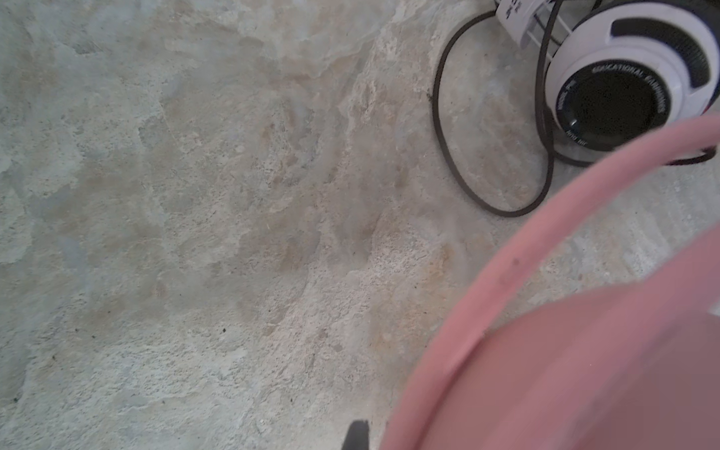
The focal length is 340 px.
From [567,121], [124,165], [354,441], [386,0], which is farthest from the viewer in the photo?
[386,0]

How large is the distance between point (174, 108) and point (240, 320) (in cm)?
13.7

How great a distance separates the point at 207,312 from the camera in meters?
0.210

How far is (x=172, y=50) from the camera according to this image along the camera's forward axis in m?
0.237

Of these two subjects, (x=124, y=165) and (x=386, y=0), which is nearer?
(x=124, y=165)

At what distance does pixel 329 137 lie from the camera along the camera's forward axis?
0.245m

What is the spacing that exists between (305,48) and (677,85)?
240 millimetres

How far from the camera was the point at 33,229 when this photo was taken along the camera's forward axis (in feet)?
0.664

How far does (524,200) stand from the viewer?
0.869ft

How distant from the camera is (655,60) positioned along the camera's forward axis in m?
0.198

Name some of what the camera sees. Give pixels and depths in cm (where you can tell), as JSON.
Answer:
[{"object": "pink headband", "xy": [504, 279]}, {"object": "white-and-black headphones", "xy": [645, 66], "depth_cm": 20.0}]

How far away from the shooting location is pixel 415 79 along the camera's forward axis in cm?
26.7

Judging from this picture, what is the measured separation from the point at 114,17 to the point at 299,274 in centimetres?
19.9

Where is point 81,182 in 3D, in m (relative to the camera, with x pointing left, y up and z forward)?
(0.169, 0.024, 0.212)

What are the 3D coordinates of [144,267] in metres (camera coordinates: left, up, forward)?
(0.131, -0.025, 0.209)

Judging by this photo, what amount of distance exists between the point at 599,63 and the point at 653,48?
0.026 meters

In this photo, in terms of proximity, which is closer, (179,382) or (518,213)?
(179,382)

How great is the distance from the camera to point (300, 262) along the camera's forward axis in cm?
22.6
